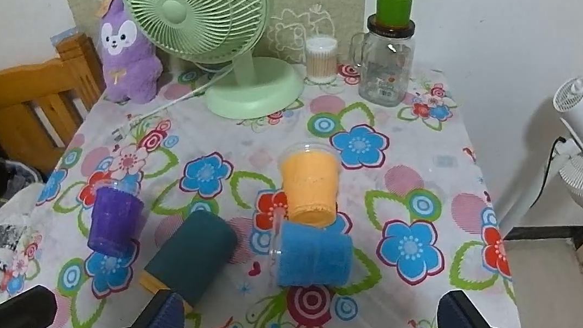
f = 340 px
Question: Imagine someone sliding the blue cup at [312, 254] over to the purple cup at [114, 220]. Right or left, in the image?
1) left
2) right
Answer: 1

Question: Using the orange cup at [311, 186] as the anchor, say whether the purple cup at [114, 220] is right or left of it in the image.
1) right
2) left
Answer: 2

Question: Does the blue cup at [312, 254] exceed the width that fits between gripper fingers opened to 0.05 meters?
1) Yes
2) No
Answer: 1

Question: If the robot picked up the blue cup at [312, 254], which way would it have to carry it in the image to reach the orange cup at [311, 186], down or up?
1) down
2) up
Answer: 2

